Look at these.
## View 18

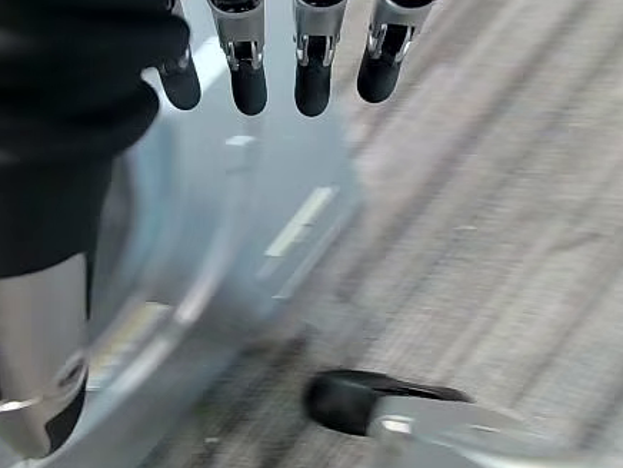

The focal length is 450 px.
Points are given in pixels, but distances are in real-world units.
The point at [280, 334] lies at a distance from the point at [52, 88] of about 52.3 cm.
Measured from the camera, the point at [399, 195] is 57.4 cm away.
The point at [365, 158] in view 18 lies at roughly 59.8 cm from the camera.
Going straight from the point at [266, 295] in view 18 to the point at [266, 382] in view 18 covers 12.8 cm.
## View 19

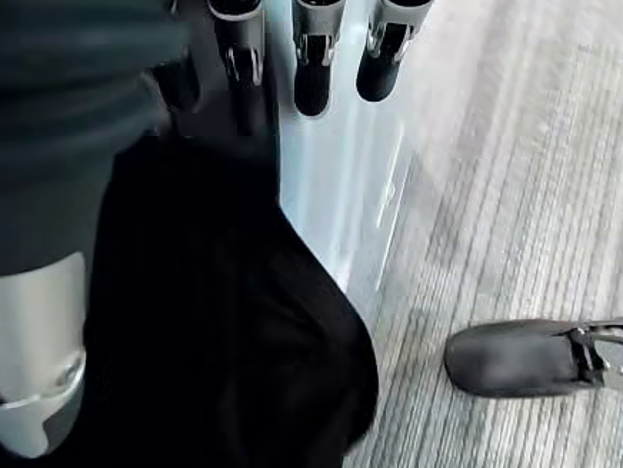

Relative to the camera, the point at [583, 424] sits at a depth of 50.0 cm.
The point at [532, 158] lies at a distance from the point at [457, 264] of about 16.1 cm.
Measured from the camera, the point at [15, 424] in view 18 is 7.0 cm away.
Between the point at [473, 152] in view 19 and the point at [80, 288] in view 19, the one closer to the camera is the point at [80, 288] in view 19.
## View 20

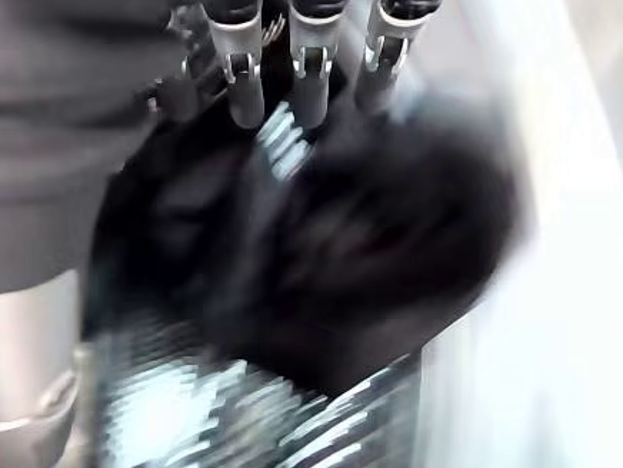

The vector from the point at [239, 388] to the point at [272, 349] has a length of 1.4 cm.
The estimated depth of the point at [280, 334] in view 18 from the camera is 55.1 cm.
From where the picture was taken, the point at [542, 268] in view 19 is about 53.1 cm away.
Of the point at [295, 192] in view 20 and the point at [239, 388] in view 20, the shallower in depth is the point at [239, 388] in view 20.
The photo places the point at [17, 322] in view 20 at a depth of 5.1 cm.
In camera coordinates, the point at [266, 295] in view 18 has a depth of 47.9 cm.
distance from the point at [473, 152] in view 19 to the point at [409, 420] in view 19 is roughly 31.5 cm
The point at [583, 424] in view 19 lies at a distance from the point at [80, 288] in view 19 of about 57.3 cm.
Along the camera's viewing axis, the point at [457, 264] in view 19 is 52.6 cm out.
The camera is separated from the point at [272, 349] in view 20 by 12.2 cm.
